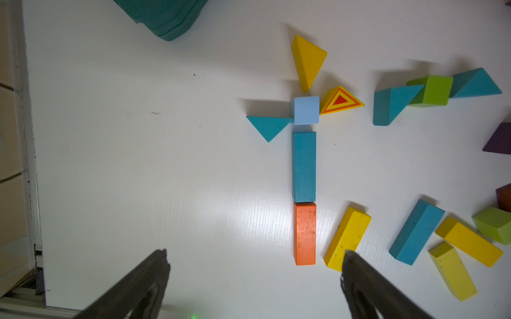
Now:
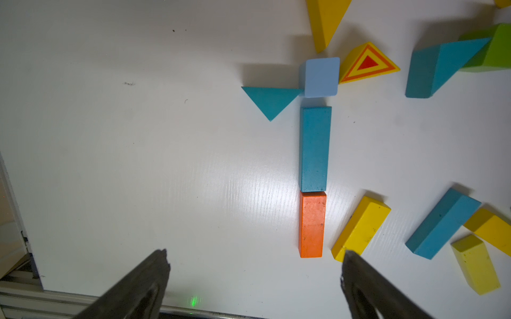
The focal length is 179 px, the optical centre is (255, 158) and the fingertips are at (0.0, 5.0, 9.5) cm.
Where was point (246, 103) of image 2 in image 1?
[248, 130]
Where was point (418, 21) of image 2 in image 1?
[375, 71]
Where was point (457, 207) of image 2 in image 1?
[426, 215]
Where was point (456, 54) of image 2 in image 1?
[403, 94]
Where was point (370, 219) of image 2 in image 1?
[354, 227]
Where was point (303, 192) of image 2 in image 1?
[296, 203]
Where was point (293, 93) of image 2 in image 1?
[285, 121]
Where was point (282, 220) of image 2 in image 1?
[279, 229]
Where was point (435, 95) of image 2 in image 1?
[392, 123]
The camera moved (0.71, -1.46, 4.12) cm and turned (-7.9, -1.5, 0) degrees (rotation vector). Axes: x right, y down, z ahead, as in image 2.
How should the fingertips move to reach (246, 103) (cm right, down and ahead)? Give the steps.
Match in image 1: (248, 130)
Lens distortion: small
Corrected for the turn = (248, 130) rotated by (7.9, 1.5, 0) degrees = (253, 104)
Disparity in x = 253 − 246 = 7 px, too small to triangulate
Depth by eye ≈ 19.5 cm
Right of the camera ≈ -0.9 cm
Down from the camera ≈ -5.7 cm
From the fingertips = (right, down, depth) − fingertips = (-0.9, -5.7, 19.5) − (0.0, 5.0, 9.5) = (-0.9, -10.7, 10.0) cm
Is that point where the fingertips would close? no
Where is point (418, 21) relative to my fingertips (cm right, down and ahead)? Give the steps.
Match in image 1: (375, 71)
Lens distortion: small
Corrected for the turn = (375, 71) rotated by (7.9, 1.5, 0) degrees = (392, 36)
Disparity in x = 392 − 418 = -26 px
Pixels from centre = 392 − 255 = 137 px
Depth = (focal length × move right − pixels from centre × move ahead) / disparity = (179 × 0.71 − 137 × 4.12) / (-26) = (127.09 − 564.44) / (-26) = -437.35 / (-26) = 16.8 cm
Right of the camera ≈ 15.4 cm
Down from the camera ≈ -12.2 cm
From the fingertips = (right, down, depth) − fingertips = (15.4, -12.2, 16.8) − (0.0, 5.0, 9.5) = (15.4, -17.2, 7.3) cm
Is that point where the fingertips would close? no
